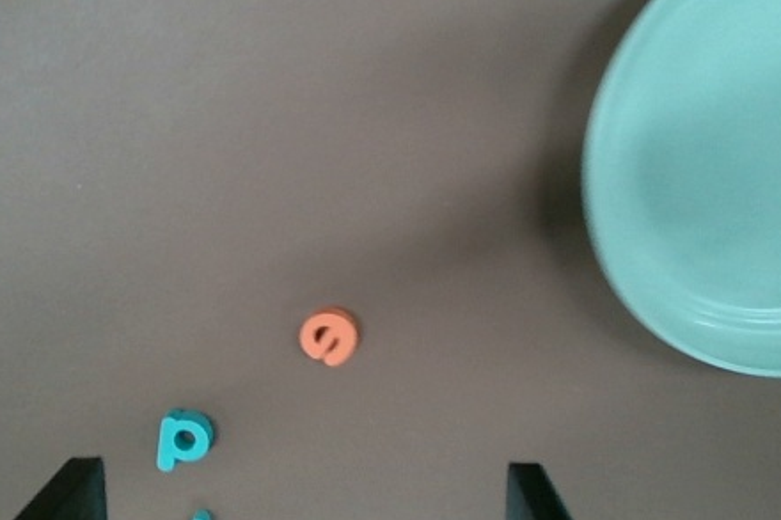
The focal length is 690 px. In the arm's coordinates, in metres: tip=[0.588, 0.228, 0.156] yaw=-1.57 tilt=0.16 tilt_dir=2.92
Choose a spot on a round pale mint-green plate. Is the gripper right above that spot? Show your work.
Round pale mint-green plate: at (753, 162)
Spot straight below the gripper: (342, 264)
Error right in the image ≈ 0.179 m
Error up in the image ≈ 0.047 m
Image right, in the arm's axes = (cos(yaw), sin(yaw)) = (cos(-1.57), sin(-1.57)) = (0.001, -1.000)
Image up, in the arm's axes = (-sin(yaw), cos(yaw)) = (1.000, 0.001)
Move = error right · image right + error up · image up = 0.179 · (0.001, -1.000) + 0.047 · (1.000, 0.001) = (0.047, -0.179) m
Target = tip + move = (0.588, 0.228) + (0.047, -0.179) = (0.635, 0.049) m
Length of the move = √(0.047² + (-0.179)²) = 0.185 m
Lined up (within 0.02 m)? 0.185 ≥ 0.02, so no
